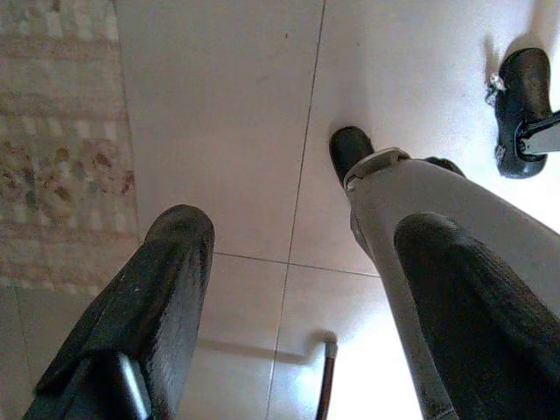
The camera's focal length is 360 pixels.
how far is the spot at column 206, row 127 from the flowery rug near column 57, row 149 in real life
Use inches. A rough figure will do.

roughly 11 in

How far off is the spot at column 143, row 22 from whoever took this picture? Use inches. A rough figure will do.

roughly 22 in

